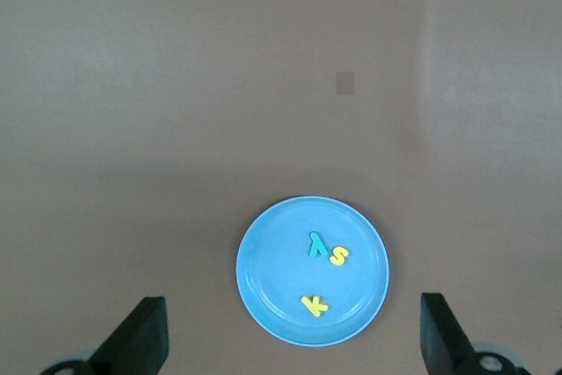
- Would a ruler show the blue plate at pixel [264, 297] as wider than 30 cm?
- No
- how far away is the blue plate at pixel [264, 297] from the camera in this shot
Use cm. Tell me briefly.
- I'd say 57.0 cm.
